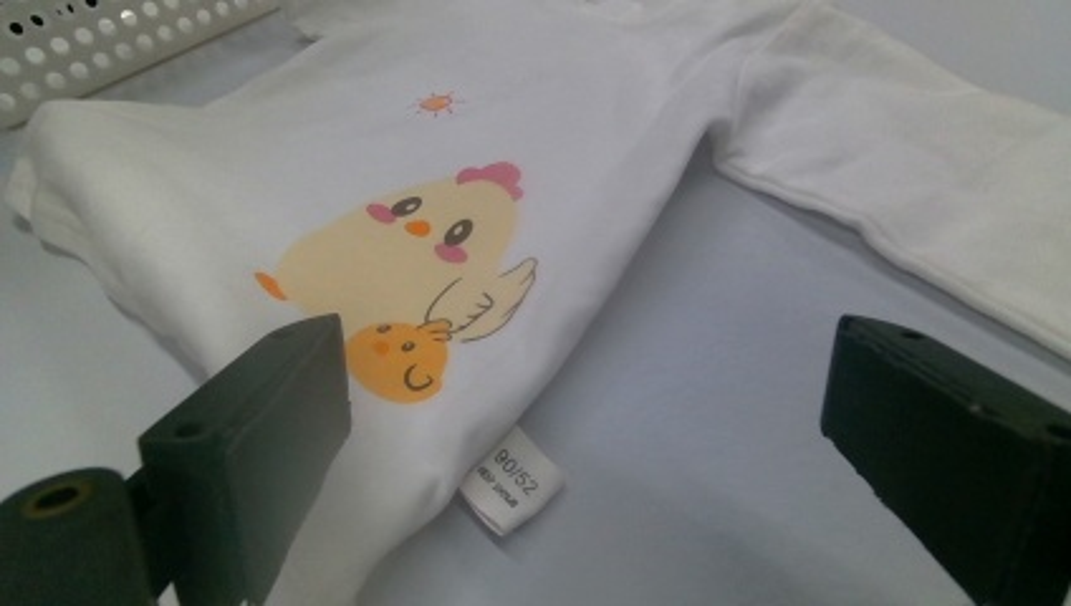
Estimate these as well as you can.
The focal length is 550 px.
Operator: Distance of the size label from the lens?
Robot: About 145 mm from the camera.
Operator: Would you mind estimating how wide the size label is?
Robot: About 23 mm across.
